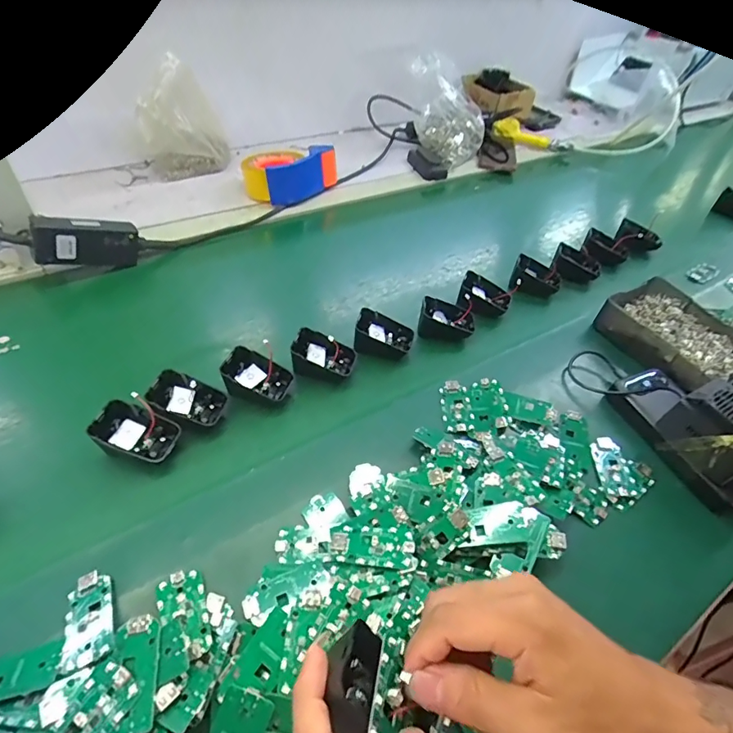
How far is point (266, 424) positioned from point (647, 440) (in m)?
0.395

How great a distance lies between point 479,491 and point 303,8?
3.988 ft

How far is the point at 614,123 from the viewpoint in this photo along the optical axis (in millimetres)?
1181

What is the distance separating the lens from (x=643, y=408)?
474 mm

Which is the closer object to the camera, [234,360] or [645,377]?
[234,360]

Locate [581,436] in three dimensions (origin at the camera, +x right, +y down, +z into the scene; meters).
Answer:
(0.221, 0.072, 0.468)

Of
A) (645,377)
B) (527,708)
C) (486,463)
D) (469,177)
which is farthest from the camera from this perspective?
(469,177)

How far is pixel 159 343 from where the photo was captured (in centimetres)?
69.1

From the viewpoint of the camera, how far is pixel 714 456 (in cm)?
41.6

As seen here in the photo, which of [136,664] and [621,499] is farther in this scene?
[621,499]

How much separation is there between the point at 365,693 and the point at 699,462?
379 mm

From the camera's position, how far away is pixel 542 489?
1.302ft

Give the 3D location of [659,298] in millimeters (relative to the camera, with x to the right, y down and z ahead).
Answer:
(385, -90, 598)

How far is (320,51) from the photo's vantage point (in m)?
1.113

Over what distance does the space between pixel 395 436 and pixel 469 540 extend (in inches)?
4.86

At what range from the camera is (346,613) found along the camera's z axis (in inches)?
12.68

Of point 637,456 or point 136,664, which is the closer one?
point 136,664

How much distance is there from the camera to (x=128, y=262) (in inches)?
23.84

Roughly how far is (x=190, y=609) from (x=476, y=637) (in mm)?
215

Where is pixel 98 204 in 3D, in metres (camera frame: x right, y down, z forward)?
(-0.420, -0.254, 0.712)

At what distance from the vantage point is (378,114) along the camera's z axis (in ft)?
3.499

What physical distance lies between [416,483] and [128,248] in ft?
1.592

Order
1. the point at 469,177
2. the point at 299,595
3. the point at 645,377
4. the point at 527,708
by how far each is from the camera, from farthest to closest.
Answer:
the point at 469,177 → the point at 645,377 → the point at 299,595 → the point at 527,708
